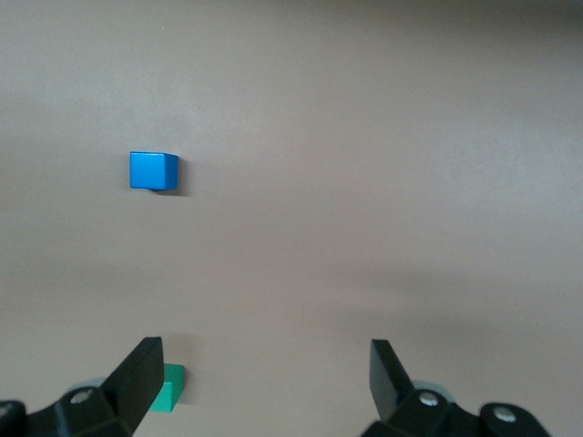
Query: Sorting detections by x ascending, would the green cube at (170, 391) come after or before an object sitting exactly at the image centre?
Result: Before
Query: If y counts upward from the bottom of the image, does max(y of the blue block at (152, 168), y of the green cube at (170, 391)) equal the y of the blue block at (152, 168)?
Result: Yes
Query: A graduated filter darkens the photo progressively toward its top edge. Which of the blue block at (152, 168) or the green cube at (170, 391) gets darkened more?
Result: The blue block
